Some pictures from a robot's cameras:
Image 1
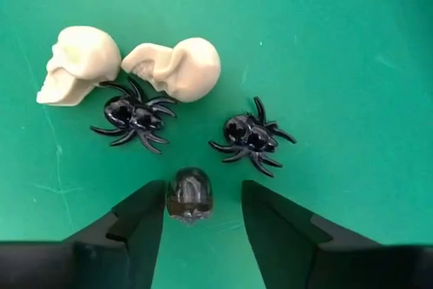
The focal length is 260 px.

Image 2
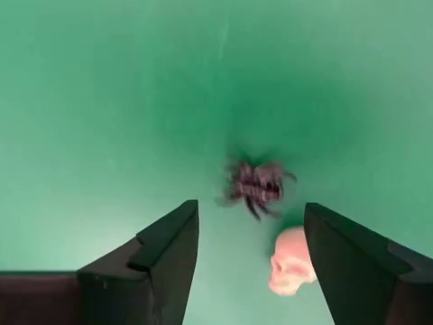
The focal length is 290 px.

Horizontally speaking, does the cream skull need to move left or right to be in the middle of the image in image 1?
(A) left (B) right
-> B
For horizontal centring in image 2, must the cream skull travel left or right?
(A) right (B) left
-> B
